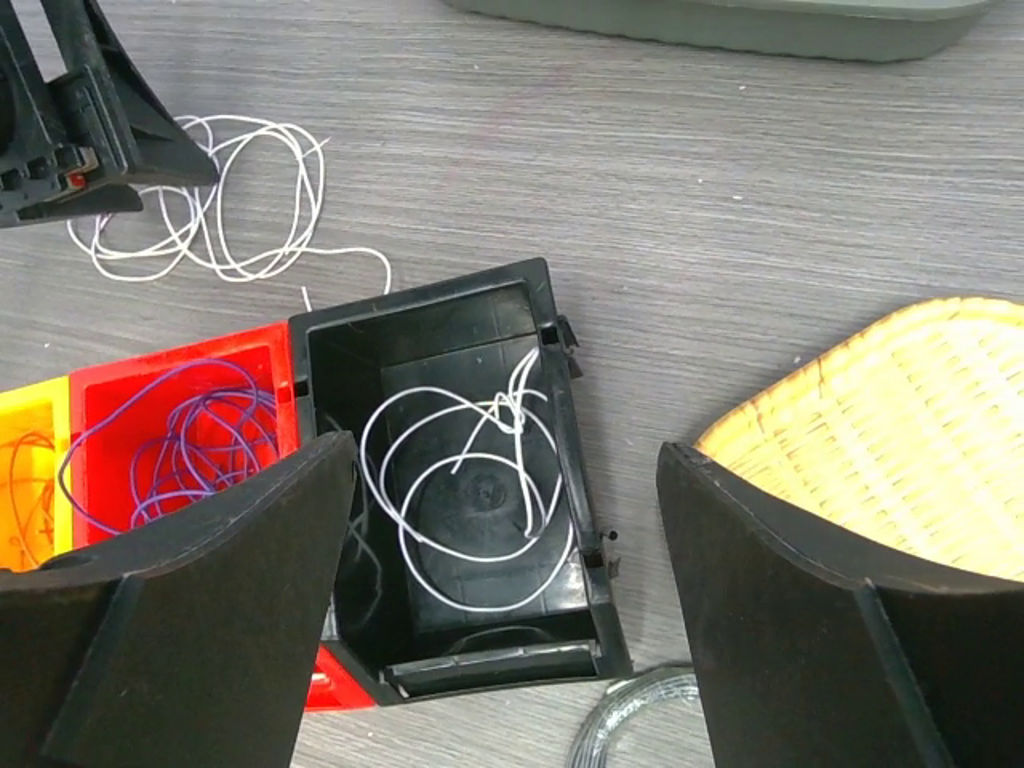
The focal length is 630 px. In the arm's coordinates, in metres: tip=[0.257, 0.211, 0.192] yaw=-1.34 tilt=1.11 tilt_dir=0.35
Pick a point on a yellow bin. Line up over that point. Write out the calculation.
Yellow bin: at (34, 412)
Going straight down, the gripper lands at: (568, 484)
Gap right in the image: about -0.273 m
Gap up in the image: about 0.039 m
Image right, in the arm's axes = (cos(yaw), sin(yaw)) = (cos(-1.34), sin(-1.34)) = (0.229, -0.973)
Image up, in the arm's axes = (-sin(yaw), cos(yaw)) = (0.973, 0.229)
Move = gap right * image right + gap up * image up = -0.273 * (0.229, -0.973) + 0.039 * (0.973, 0.229) = (-0.025, 0.275) m
Target = tip + move = (0.257, 0.211) + (-0.025, 0.275) = (0.232, 0.486) m
Length of the move = sqrt((-0.025)^2 + 0.275^2) = 0.276 m
Lined up already (within 0.02 m)? 0.276 >= 0.02, so no
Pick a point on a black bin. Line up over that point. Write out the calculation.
Black bin: at (456, 336)
Going straight down, the gripper lands at: (568, 484)
Gap right in the image: about -0.063 m
Gap up in the image: about 0.077 m
Image right, in the arm's axes = (cos(yaw), sin(yaw)) = (cos(-1.34), sin(-1.34)) = (0.229, -0.973)
Image up, in the arm's axes = (-sin(yaw), cos(yaw)) = (0.973, 0.229)
Move = gap right * image right + gap up * image up = -0.063 * (0.229, -0.973) + 0.077 * (0.973, 0.229) = (0.060, 0.079) m
Target = tip + move = (0.257, 0.211) + (0.060, 0.079) = (0.317, 0.290) m
Length of the move = sqrt(0.060^2 + 0.079^2) = 0.099 m
Lined up already (within 0.02 m)? 0.099 >= 0.02, so no
